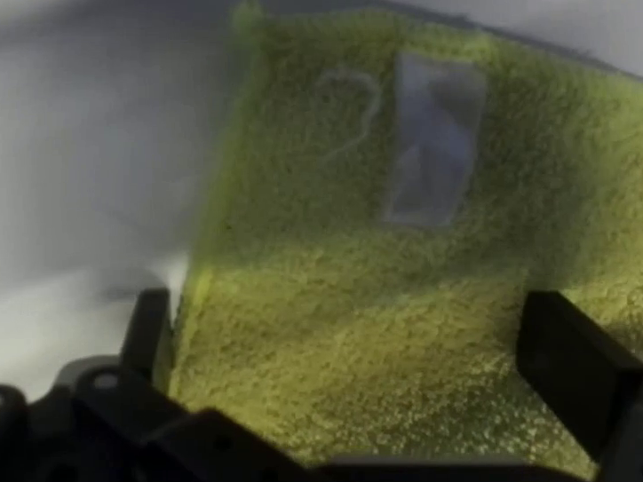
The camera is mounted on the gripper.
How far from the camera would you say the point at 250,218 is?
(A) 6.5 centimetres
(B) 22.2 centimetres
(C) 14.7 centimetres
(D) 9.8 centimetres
C
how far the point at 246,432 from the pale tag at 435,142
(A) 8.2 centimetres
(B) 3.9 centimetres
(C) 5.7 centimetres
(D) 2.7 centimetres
A
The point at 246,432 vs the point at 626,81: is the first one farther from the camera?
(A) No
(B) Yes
A
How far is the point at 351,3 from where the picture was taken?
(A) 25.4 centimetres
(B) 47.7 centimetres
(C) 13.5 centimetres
C
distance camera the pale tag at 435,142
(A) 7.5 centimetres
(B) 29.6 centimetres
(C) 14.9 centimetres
C
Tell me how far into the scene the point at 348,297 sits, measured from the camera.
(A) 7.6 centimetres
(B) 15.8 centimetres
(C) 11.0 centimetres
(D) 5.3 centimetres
B
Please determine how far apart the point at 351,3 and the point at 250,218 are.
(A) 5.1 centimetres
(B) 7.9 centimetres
A
